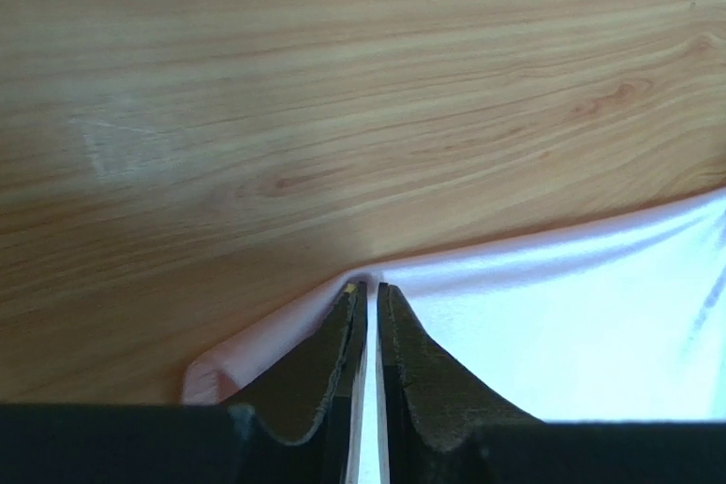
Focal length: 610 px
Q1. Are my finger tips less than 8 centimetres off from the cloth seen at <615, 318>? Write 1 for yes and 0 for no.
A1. 0

